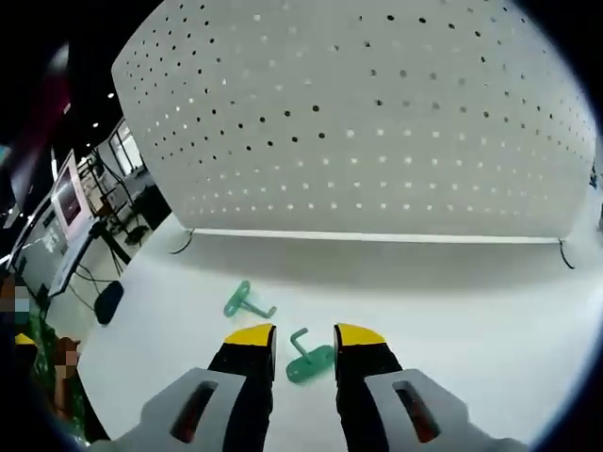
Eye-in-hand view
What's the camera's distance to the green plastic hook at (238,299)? About 0.191 m from the camera.
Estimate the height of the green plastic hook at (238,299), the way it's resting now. I'd say 0.018 m.
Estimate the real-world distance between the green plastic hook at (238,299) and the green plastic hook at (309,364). Estimated: 0.098 m.
